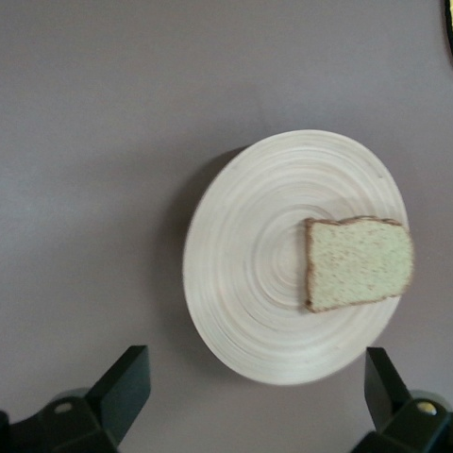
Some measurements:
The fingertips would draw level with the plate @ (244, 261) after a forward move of 26 cm.
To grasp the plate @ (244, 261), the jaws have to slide left.
